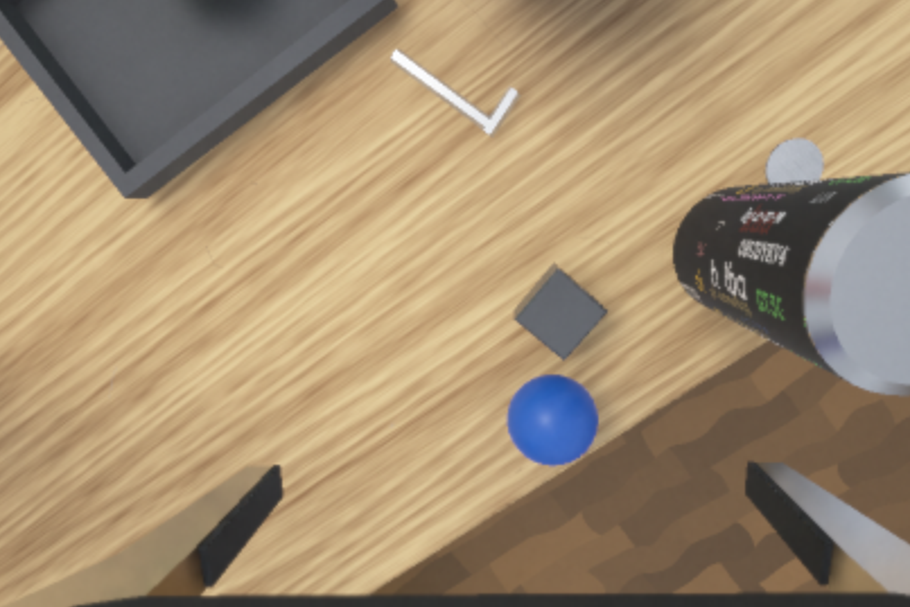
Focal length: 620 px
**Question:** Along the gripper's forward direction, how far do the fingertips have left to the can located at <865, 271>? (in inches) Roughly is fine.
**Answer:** 1 in

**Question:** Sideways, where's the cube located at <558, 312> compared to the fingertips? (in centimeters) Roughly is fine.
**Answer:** 2 cm to the right

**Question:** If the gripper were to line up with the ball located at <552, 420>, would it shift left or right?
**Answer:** right

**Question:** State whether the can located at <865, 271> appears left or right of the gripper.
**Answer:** right

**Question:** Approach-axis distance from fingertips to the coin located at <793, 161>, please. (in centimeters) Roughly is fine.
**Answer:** 16 cm

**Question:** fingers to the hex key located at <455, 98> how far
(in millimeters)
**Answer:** 185 mm

